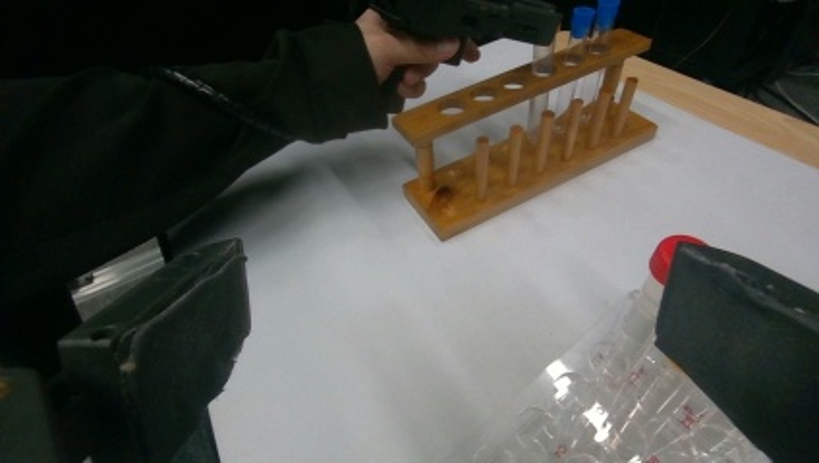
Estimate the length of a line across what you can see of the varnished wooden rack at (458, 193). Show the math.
Actual span ≈ 20.8 cm
Opposite edges: (404, 183), (634, 91)
Apparent span = √((634 − 404)² + (183 − 91)²) = 248 px
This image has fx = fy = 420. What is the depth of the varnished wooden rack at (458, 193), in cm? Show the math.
Depth = focal length × actual span ÷ apparent span = 420 × 20.8 ÷ 248 = 35.2 cm
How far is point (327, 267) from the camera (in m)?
0.337
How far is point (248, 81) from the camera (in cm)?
30.3
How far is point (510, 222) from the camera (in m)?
0.348
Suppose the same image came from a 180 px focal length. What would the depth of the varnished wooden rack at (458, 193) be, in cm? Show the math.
Depth = focal length × actual span ÷ apparent span = 180 × 20.8 ÷ 248 = 15.1 cm
